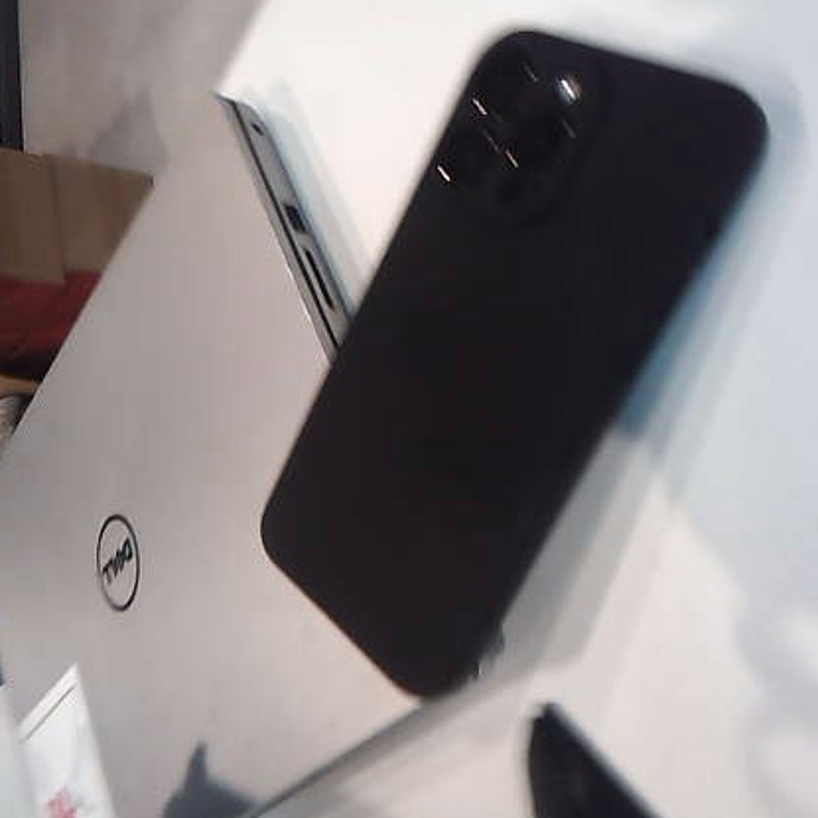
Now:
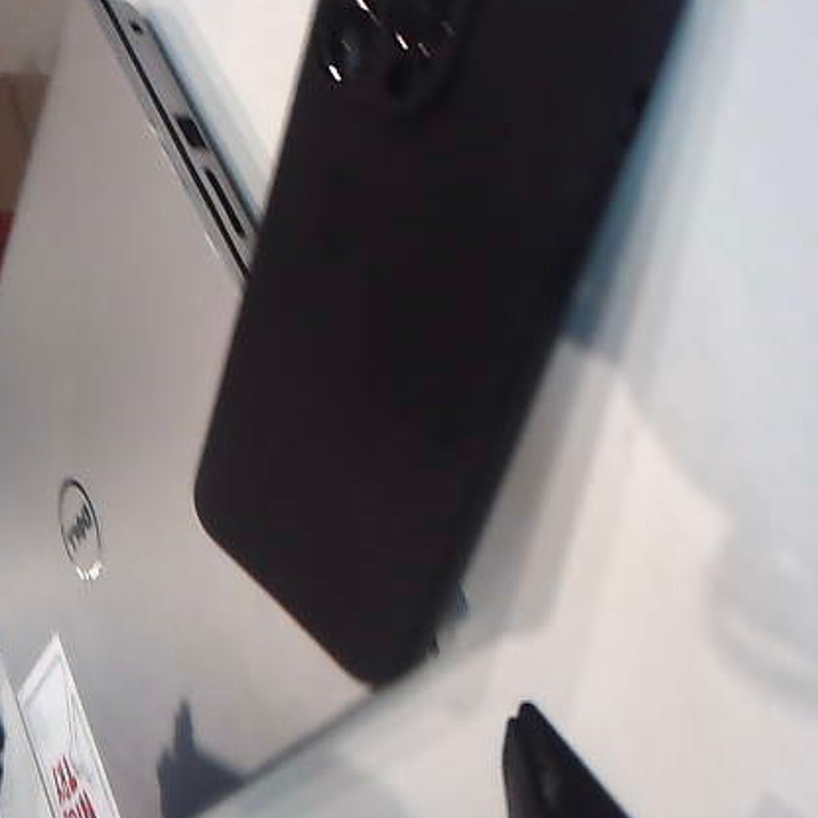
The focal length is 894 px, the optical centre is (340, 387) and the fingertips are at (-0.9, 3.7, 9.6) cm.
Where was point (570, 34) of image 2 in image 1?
[664, 178]
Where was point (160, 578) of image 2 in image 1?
[201, 609]
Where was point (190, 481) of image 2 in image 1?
[256, 514]
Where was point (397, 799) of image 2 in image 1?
out of view
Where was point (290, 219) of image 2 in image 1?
[388, 300]
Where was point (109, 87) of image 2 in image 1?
[228, 175]
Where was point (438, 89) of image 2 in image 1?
[543, 208]
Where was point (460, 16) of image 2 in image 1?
[570, 154]
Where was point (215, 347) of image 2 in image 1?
[296, 403]
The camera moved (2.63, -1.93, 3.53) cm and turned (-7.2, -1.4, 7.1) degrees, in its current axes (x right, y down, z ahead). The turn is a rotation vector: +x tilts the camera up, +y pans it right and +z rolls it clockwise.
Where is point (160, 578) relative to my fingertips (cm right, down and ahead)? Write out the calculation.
Match in image 1: (201, 609)
Lens distortion: small
With the camera's turn undone = (201, 609) rotated by (7.2, 1.4, -7.1) degrees = (247, 506)
Parallax in x = 247 - 160 = 87 px
Pixels from centre = 247 - 340 = -93 px
Depth = (focal length · move right - pixels from centre · move ahead) / parallax = (894 · 2.63 - (-93) · 3.53) / 87 = (2351.22 - (-328.29)) / 87 = 2679.51 / 87 = 30.8 cm
Right of the camera = (x - centre x) · depth / focal length = (160 - 340) · 30.8 / 894 = -6.2 cm
Down from the camera = (y - centre y) · depth / focal length = (578 - 387) · 30.8 / 894 = 6.6 cm
From the fingertips = (right, down, depth) - fingertips = (-6.2, 6.6, 30.8) - (-0.9, 3.7, 9.6) = (-5.3, 2.9, 21.2) cm
Between the fingers? no
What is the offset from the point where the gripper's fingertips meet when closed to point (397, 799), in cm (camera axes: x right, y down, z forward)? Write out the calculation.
Match in image 1: out of view, so can't triangulate
Depth ≈ 24.1 cm
Right of the camera = (x - centre x) · depth / focal length = (397 - 340) · 24.1 / 894 = 1.5 cm
Down from the camera = (y - centre y) · depth / focal length = (799 - 387) · 24.1 / 894 = 11.1 cm
From the fingertips = (right, down, depth) - fingertips = (1.5, 11.1, 24.1) - (-0.9, 3.7, 9.6) = (2.4, 7.4, 14.5) cm
Between the fingers? no
